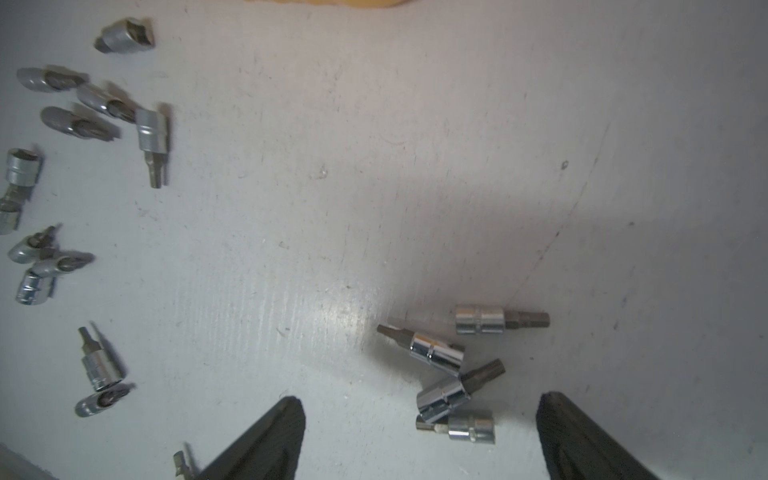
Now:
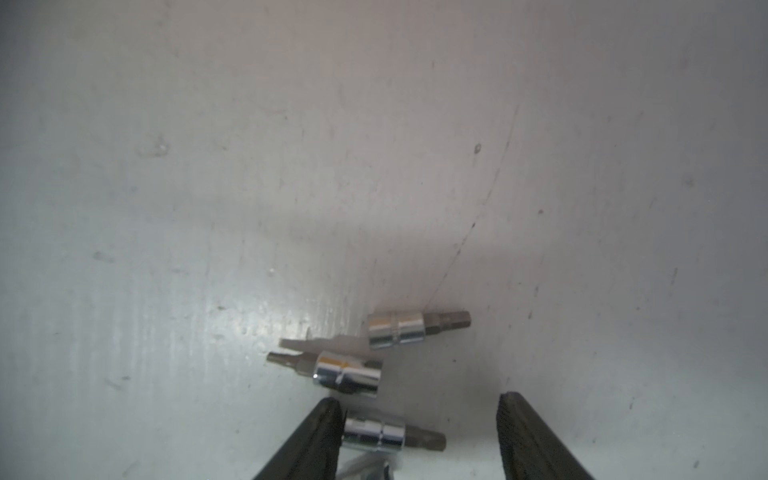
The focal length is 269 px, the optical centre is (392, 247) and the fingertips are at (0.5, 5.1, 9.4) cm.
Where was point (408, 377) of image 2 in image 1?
[487, 364]
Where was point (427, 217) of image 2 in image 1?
[512, 225]
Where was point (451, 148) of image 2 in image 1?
[538, 165]
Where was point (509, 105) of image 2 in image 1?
[599, 125]
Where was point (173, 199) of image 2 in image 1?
[326, 208]
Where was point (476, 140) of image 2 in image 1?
[563, 157]
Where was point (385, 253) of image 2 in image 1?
[473, 254]
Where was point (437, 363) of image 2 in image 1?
[515, 357]
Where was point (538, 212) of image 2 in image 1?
[628, 224]
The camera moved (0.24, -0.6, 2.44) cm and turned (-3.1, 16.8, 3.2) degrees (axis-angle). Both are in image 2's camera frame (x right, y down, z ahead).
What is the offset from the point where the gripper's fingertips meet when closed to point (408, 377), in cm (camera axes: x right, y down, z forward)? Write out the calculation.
In image 1: (487, 364)
Lens distortion: small
Without the rotation = (487, 364) rotated by (3.1, -16.8, -3.2) degrees = (409, 338)
Parallax in y = 338 - 377 = -39 px
Pixels from centre = 338 - 247 = 91 px
Depth = (focal length · move down - pixels from centre · move ahead) / parallax = (269 · (-0.6) - 91 · 2.44) / (-39) = (-161.4 - 222.04) / (-39) = -383.44 / (-39) = 9.8 cm
Right of the camera ≈ 0.5 cm
Down from the camera ≈ 4.4 cm
From the fingertips = (right, down, depth) - fingertips = (0.5, 4.4, 9.8) - (0.5, 5.1, 9.4) = (0.0, -0.7, 0.4) cm
Would the fingertips close on that exact spot? maybe
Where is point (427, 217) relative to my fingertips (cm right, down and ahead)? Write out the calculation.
In image 1: (512, 225)
Lens distortion: small
Without the rotation = (512, 225) rotated by (3.1, -16.8, -3.2) degrees = (425, 208)
Parallax in y = 208 - 217 = -9 px, too small to triangulate
Depth by eye ≈ 9.1 cm
Right of the camera = (x - centre x) · depth / focal length = (427 - 392) · 9.1 / 269 = 1.2 cm
Down from the camera = (y - centre y) · depth / focal length = (217 - 247) · 9.1 / 269 = -1.0 cm
From the fingertips = (right, down, depth) - fingertips = (1.2, -1.0, 9.1) - (0.5, 5.1, 9.4) = (0.7, -6.1, -0.3) cm
Would the fingertips close on that exact spot? no
